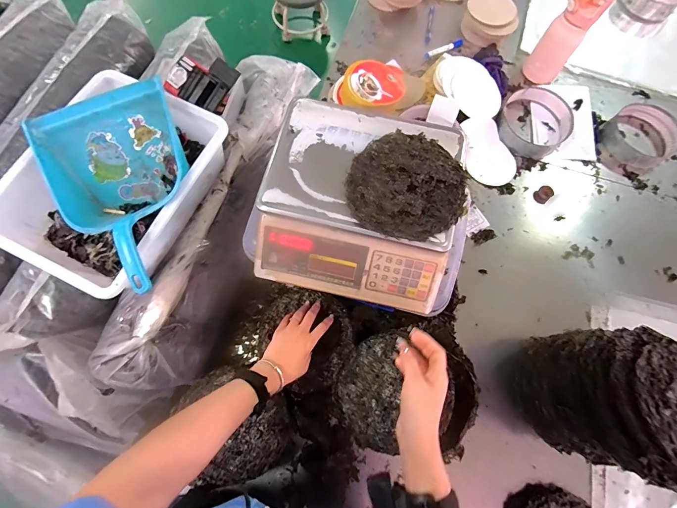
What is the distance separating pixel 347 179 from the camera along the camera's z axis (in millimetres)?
531

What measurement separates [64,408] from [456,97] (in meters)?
1.049

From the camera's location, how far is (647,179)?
35.26 inches

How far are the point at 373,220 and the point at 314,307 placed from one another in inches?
9.29

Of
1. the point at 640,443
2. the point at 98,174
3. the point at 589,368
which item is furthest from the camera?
the point at 98,174

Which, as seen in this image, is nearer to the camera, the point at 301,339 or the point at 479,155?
the point at 301,339

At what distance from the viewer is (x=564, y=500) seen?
25.75 inches

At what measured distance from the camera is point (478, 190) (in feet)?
2.809

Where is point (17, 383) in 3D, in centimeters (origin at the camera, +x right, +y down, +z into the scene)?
(-68.0, 27.5, 69.9)

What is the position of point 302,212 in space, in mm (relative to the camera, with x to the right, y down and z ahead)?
(-59, -67, 532)

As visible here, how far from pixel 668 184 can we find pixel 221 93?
1164mm

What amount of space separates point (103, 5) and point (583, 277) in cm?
130.8

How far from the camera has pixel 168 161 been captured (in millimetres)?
585

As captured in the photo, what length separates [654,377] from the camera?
18.53 inches

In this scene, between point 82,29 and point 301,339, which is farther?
point 82,29

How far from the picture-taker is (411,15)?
3.393 feet

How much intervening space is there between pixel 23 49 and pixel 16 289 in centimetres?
56.4

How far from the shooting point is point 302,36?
1751mm

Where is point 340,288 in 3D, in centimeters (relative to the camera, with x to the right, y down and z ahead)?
(0.4, 6.2, 58.5)

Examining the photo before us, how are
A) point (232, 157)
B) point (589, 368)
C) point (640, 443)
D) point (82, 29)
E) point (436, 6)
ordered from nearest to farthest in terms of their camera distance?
point (640, 443) → point (589, 368) → point (232, 157) → point (82, 29) → point (436, 6)

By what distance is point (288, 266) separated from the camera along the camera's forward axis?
572mm

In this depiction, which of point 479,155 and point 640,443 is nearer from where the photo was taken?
point 640,443
